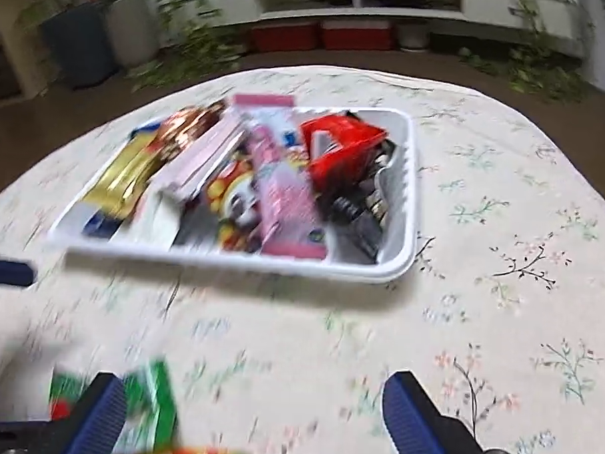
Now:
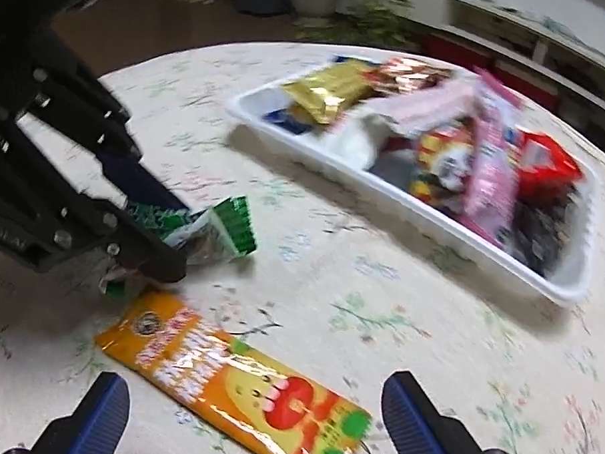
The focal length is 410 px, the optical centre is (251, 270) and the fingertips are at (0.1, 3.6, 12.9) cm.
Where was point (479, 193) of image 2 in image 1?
[270, 217]
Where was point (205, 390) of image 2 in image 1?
out of view
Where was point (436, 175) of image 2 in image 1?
[231, 217]
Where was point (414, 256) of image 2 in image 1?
[243, 296]
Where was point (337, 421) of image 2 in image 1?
out of view
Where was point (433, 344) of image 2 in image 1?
[280, 371]
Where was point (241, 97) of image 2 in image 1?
[57, 223]
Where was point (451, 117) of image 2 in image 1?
[228, 154]
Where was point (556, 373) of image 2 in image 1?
[417, 338]
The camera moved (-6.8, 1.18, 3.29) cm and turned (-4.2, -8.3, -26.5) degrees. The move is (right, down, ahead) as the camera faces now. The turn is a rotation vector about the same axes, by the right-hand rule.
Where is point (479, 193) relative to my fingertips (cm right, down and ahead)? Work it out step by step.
Match in image 1: (270, 217)
Lens distortion: too large to triangulate
Depth ≈ 21.4 cm
Right of the camera ≈ 13.6 cm
Down from the camera ≈ -4.5 cm
From the fingertips = (right, down, depth) − fingertips = (13.6, -4.5, 21.4) − (0.1, 3.6, 12.9) = (13.5, -8.1, 8.5) cm
Between the fingers? no
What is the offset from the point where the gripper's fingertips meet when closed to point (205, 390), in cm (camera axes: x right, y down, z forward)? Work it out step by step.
Match in image 1: out of view, so can't triangulate
Depth ≈ 16.7 cm
Right of the camera ≈ -2.0 cm
Down from the camera ≈ 5.1 cm
From the fingertips = (right, down, depth) − fingertips = (-2.0, 5.1, 16.7) − (0.1, 3.6, 12.9) = (-2.1, 1.5, 3.8) cm
Between the fingers? no
